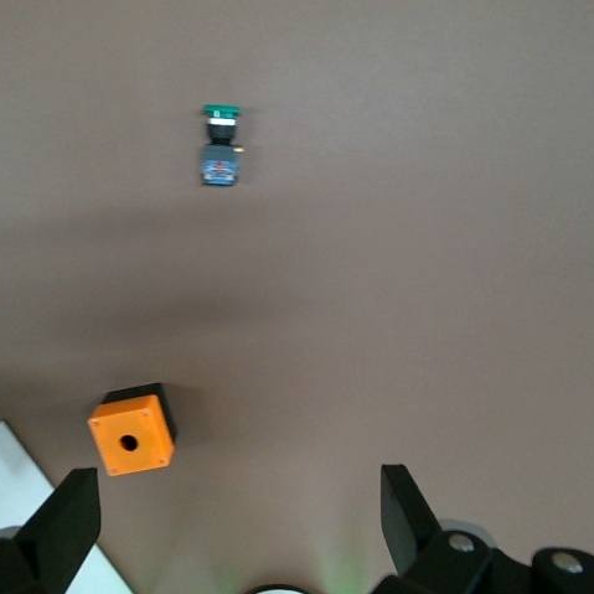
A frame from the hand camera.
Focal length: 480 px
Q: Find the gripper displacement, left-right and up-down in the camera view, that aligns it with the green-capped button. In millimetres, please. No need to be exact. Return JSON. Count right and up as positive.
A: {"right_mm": -36, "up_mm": 177}
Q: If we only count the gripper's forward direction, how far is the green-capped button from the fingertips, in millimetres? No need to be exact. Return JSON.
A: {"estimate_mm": 344}
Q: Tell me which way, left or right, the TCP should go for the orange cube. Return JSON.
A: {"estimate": "left"}
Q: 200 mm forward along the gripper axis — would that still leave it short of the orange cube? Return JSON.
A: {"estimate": true}
